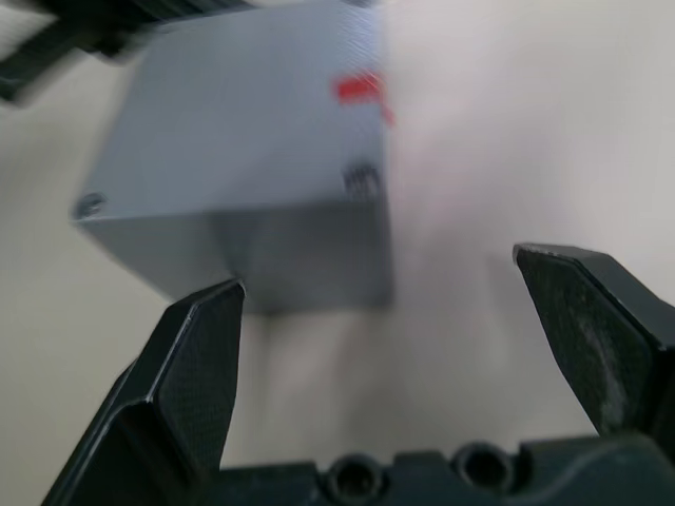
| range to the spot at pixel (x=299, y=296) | 12.2 centimeters |
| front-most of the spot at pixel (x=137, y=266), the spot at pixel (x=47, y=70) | The spot at pixel (x=137, y=266) |
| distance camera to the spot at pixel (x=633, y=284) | 7.0 centimeters |
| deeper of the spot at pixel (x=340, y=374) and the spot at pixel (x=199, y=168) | The spot at pixel (x=340, y=374) |
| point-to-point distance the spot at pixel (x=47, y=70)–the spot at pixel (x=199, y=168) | 8.1 centimeters |
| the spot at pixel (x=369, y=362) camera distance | 12.5 centimeters |
